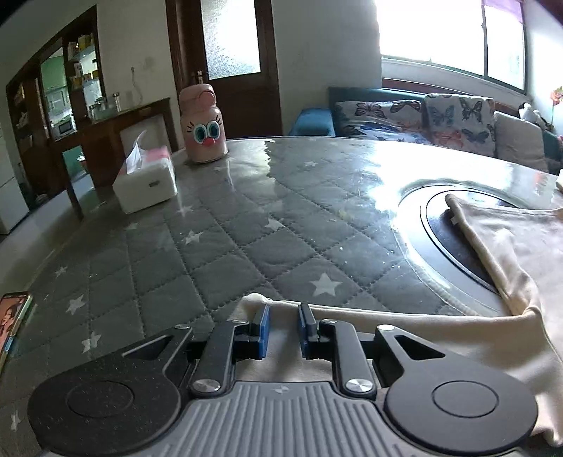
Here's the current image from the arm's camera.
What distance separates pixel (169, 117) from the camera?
Approximately 191 cm.
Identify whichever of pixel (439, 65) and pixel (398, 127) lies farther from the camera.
Pixel (439, 65) is farther.
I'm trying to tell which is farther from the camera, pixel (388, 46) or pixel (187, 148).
That's pixel (388, 46).
